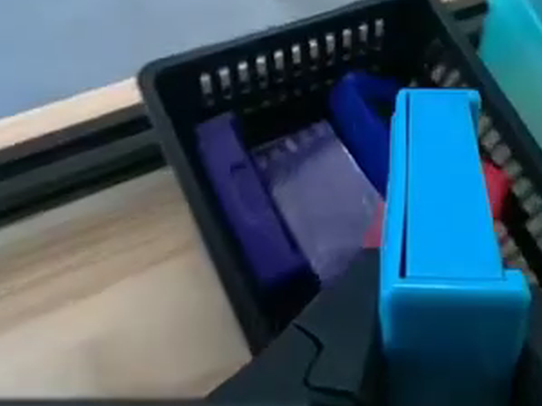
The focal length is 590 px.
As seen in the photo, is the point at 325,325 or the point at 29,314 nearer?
the point at 325,325

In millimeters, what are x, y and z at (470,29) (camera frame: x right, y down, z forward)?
(90, -79, 254)

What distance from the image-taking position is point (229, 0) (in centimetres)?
123.1

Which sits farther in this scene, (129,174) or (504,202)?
(129,174)

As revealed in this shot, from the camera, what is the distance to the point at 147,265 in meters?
0.230

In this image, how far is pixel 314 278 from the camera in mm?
196

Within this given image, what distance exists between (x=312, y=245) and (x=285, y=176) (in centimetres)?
3.1

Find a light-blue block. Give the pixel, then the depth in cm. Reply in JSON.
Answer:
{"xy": [435, 200], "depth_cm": 8.1}

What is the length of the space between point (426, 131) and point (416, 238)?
30 mm

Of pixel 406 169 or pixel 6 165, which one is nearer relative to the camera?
pixel 406 169

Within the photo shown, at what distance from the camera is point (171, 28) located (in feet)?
3.944

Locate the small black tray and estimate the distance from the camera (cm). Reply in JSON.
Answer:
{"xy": [274, 57], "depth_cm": 21.3}

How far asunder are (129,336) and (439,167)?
0.525ft

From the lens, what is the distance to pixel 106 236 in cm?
23.5

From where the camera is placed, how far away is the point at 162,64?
0.201 m

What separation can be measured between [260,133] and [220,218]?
0.058 metres

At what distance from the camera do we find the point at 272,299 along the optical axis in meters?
0.188

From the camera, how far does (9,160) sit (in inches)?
8.96

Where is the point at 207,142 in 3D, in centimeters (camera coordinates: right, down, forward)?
(-2.1, -2.1, 21.1)
